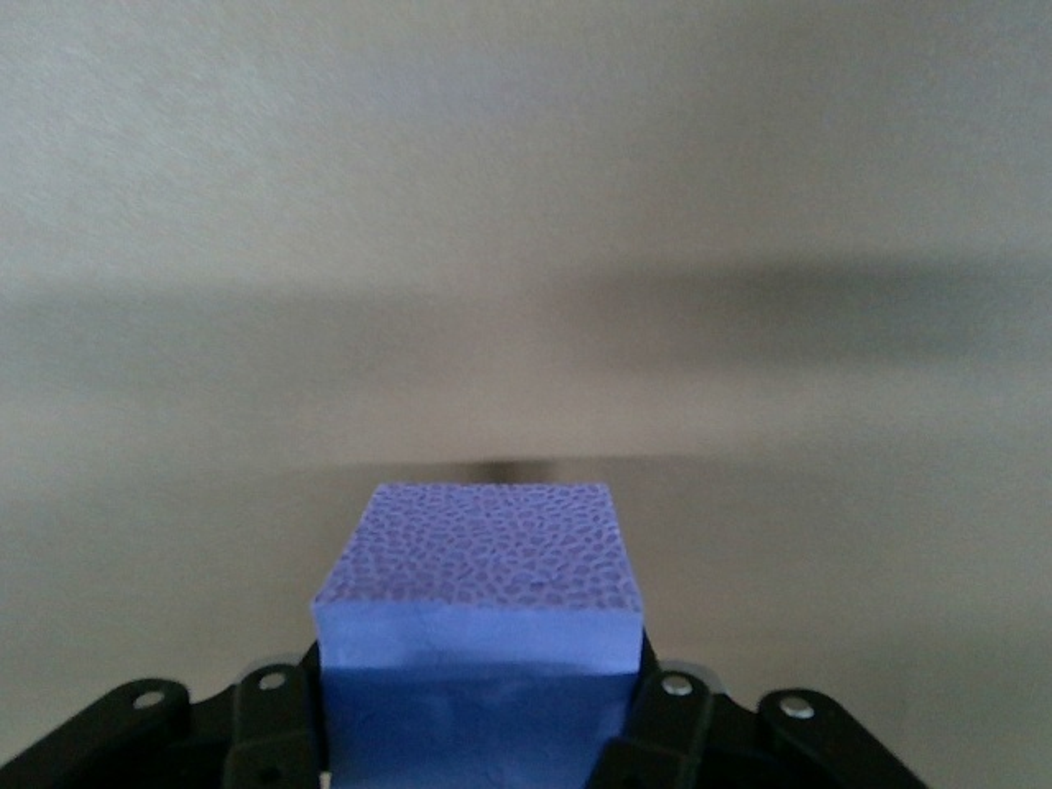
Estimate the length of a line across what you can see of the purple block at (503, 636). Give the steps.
Physical size ≈ 5.8 cm
Edges: (319, 636), (640, 636)
Apparent size = 640 − 319 = 321 px
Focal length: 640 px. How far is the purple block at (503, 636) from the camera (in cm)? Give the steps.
Depth = focal length × physical size ÷ apparent size = 640 × 5.8 ÷ 321 = 11.6 cm
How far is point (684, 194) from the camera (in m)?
0.18
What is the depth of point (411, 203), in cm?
17.4
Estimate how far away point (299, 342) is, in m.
0.18
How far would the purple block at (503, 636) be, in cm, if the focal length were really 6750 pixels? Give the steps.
Depth = focal length × physical size ÷ apparent size = 6750 × 5.8 ÷ 321 = 122.0 cm
